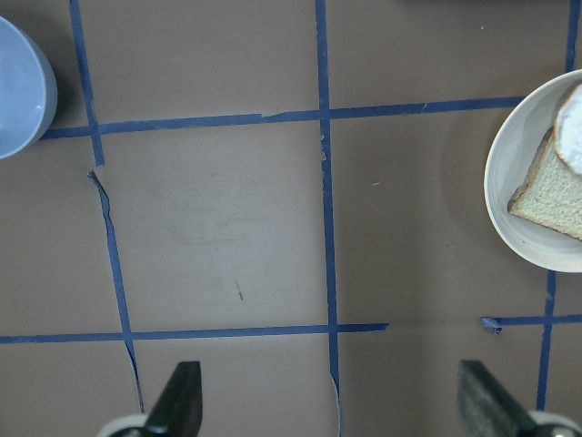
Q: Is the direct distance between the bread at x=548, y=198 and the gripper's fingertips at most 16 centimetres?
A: No
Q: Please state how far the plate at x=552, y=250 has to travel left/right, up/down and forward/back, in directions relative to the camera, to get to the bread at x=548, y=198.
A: Left: 1.7 centimetres / up: 5.4 centimetres / back: 2.2 centimetres
